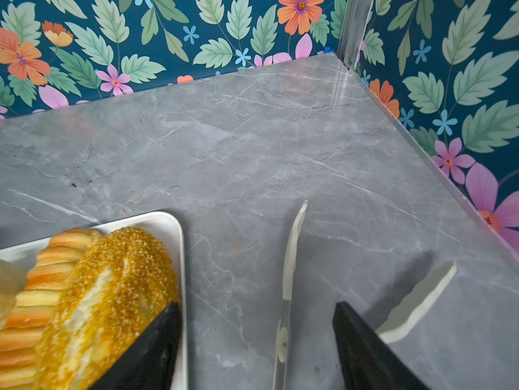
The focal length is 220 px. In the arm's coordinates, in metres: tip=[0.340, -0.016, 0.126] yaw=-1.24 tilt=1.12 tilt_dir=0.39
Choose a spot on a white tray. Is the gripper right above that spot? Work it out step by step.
White tray: at (157, 222)
Where the gripper would land: (270, 338)
Error right in the image ~ -0.120 m
Error up in the image ~ 0.104 m
Image right, in the arm's axes = (cos(yaw), sin(yaw)) = (cos(-1.24), sin(-1.24)) = (0.325, -0.946)
Image up, in the arm's axes = (-sin(yaw), cos(yaw)) = (0.946, 0.325)
Move = error right * image right + error up * image up = -0.120 * (0.325, -0.946) + 0.104 * (0.946, 0.325) = (0.059, 0.147) m
Target = tip + move = (0.340, -0.016) + (0.059, 0.147) = (0.399, 0.131) m
Length of the move = sqrt(0.059**2 + 0.147**2) = 0.158 m
Lined up (within 0.02 m)? 0.158 >= 0.02, so no
